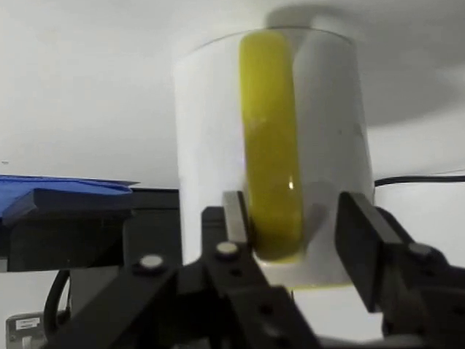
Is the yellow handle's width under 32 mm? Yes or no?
yes

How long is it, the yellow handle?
80 mm

